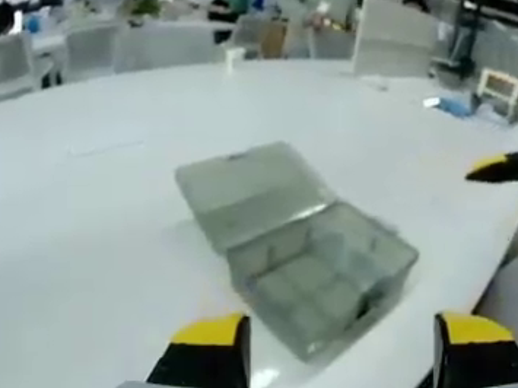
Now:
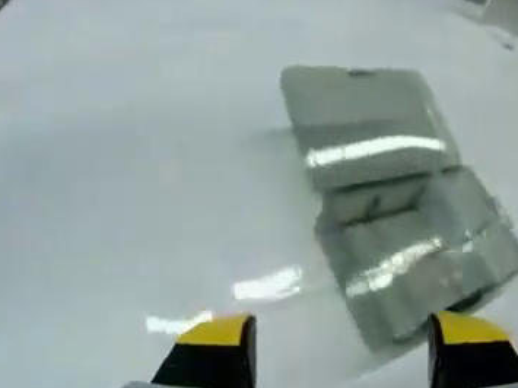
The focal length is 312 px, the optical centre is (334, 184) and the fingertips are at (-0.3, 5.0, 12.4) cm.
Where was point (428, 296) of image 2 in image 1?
[341, 311]
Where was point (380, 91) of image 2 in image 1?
[256, 165]
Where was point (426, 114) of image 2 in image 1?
[299, 171]
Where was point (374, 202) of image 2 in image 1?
[270, 250]
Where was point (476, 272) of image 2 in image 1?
[376, 278]
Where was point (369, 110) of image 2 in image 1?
[252, 182]
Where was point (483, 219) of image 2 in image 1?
[371, 237]
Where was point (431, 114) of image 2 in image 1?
[303, 170]
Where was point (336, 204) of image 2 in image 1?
[240, 261]
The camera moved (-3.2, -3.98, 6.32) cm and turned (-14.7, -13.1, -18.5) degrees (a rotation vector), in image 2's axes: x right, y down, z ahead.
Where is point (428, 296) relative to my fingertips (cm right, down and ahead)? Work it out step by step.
In image 1: (341, 311)
Lens distortion: significant, but it mostly cancels in the depth
Without the rotation = (341, 311) rotated by (14.7, 13.1, 18.5) degrees = (383, 234)
Disparity in y = 234 - 296 = -62 px
Pixels from centre = 234 - 184 = 50 px
Depth = (focal length * move down - pixels from centre * move ahead) / disparity = (312 * (-3.98) - 50 * 6.32) / (-62) = (-1241.76 - 316) / (-62) = -1557.76 / (-62) = 25.1 cm
Right of the camera ~ 8.2 cm
Down from the camera ~ 9.9 cm
Offset = (right, down, depth) - fingertips = (8.2, 9.9, 25.1) - (-0.3, 5.0, 12.4) = (8.5, 4.9, 12.7) cm
Would closing now pinch that exact spot? no
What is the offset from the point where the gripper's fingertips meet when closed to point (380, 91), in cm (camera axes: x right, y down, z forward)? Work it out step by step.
In image 1: (256, 165)
Lens distortion: too large to triangulate
Estimated depth ~ 30.3 cm
Right of the camera ~ 4.6 cm
Down from the camera ~ -9.4 cm
Offset = (right, down, depth) - fingertips = (4.6, -9.4, 30.3) - (-0.3, 5.0, 12.4) = (4.9, -14.4, 17.9) cm
Would closing now pinch that exact spot? no
